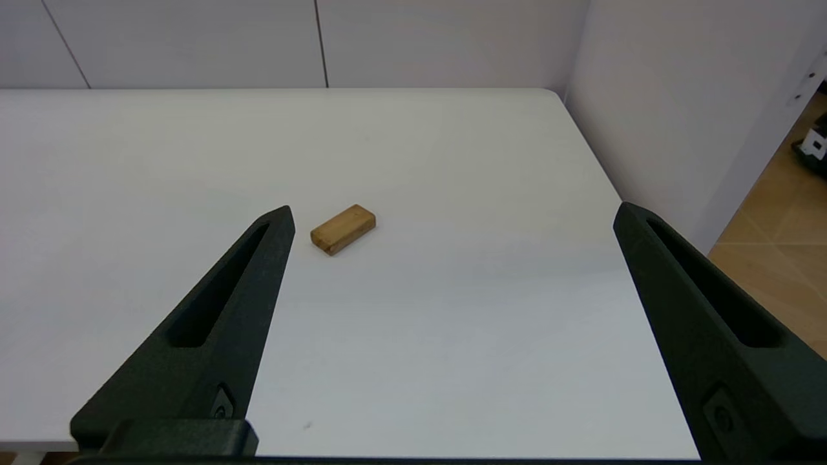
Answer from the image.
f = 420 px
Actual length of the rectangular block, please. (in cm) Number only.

6.3

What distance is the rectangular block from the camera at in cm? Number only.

39.6

